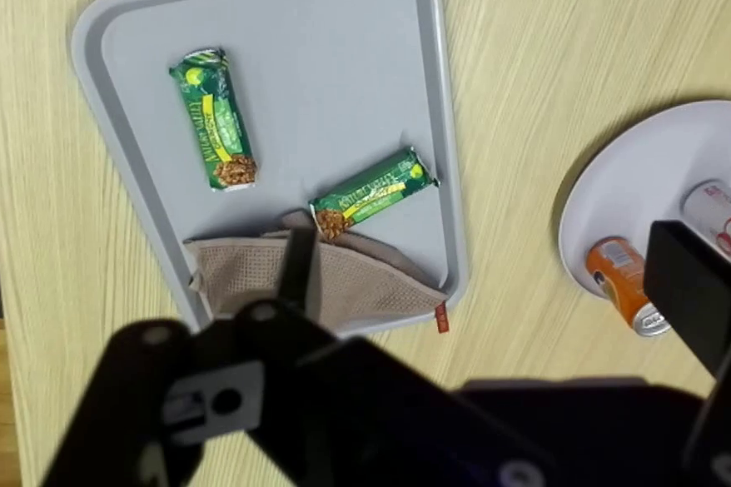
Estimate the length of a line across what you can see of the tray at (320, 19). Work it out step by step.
Real size ~ 30.4 cm
Edge pixels: (112, 155), (452, 120)
Size in pixels = sqrt((452 - 112)**2 + (155 - 120)**2) = 342 px
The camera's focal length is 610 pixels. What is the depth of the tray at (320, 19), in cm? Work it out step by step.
Distance from the camera = focal length * real size / size in pixels = 610 * 30.4 / 342 = 54.2 cm
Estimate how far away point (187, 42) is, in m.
0.504
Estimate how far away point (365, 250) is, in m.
0.634
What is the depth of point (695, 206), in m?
0.659
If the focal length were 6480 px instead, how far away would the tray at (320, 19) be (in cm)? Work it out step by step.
Distance from the camera = focal length * real size / size in pixels = 6480 * 30.4 / 342 = 576.0 cm
